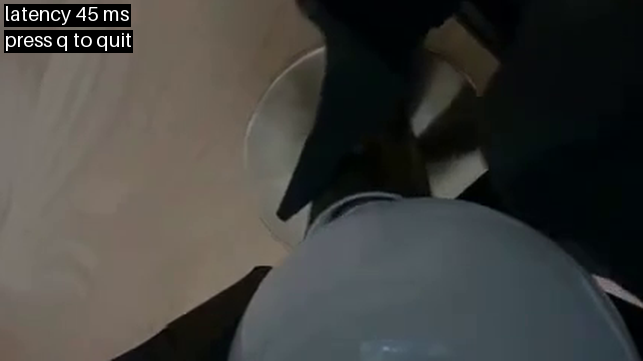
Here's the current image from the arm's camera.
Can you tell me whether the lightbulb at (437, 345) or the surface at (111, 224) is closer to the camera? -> The lightbulb at (437, 345)
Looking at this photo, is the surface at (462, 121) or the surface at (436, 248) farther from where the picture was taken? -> The surface at (462, 121)
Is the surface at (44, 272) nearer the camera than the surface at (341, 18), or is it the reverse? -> The surface at (341, 18)
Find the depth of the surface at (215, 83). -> Approx. 0.189 m
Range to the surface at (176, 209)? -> Approx. 0.211 m
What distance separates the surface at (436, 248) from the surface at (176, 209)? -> Approx. 0.162 m
